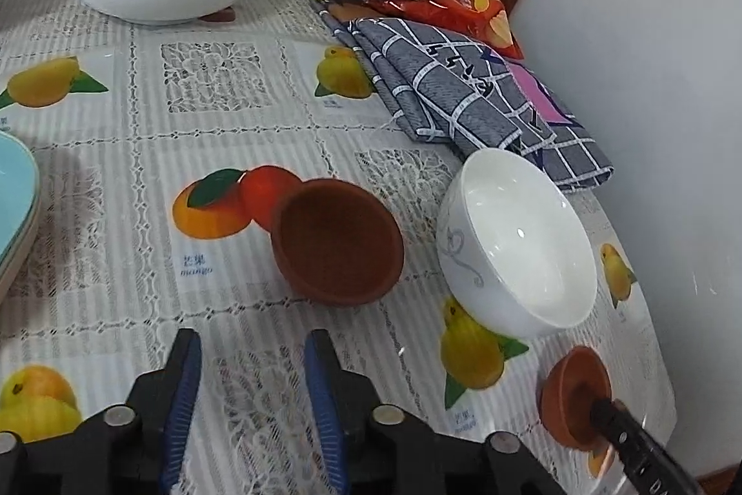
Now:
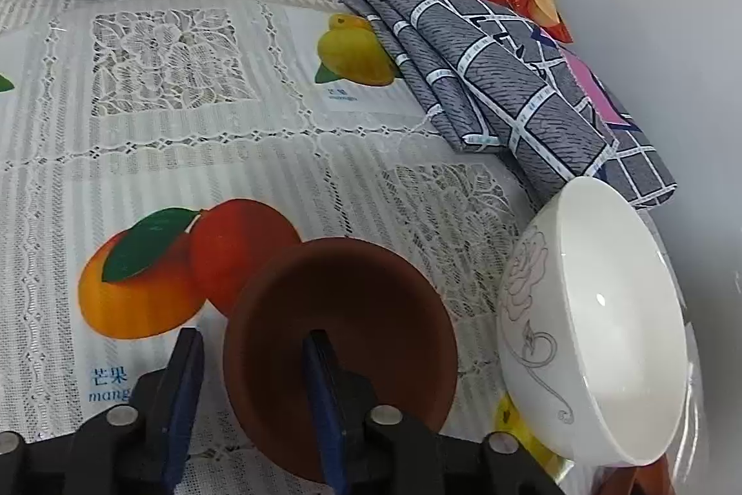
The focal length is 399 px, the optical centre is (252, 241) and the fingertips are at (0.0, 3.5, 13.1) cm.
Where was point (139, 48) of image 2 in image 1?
[195, 69]
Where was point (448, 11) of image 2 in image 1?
[408, 44]
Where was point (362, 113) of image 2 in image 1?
[347, 116]
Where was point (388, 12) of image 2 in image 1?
[367, 45]
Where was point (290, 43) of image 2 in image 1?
[297, 68]
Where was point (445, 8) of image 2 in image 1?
[406, 42]
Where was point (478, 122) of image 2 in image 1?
[427, 120]
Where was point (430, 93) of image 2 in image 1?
[395, 102]
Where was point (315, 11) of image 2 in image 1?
[315, 44]
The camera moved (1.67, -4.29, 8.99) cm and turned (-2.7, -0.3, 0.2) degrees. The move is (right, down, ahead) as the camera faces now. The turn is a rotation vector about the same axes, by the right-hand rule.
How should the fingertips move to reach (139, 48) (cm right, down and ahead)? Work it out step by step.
Same point in image 1: (195, 69)
Lens distortion: too large to triangulate
Depth ~ 18.6 cm
Right of the camera ~ -6.0 cm
Down from the camera ~ -10.2 cm
Offset = (right, down, depth) - fingertips = (-6.0, -10.2, 18.6) - (0.0, 3.5, 13.1) = (-6.0, -13.7, 5.5) cm
Between the fingers? no
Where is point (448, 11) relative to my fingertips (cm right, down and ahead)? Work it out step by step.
Same point in image 1: (408, 44)
Lens distortion: too large to triangulate
Depth ~ 17.7 cm
Right of the camera ~ 11.0 cm
Down from the camera ~ -12.9 cm
Offset = (right, down, depth) - fingertips = (11.0, -12.9, 17.7) - (0.0, 3.5, 13.1) = (11.0, -16.4, 4.6) cm
Between the fingers? no
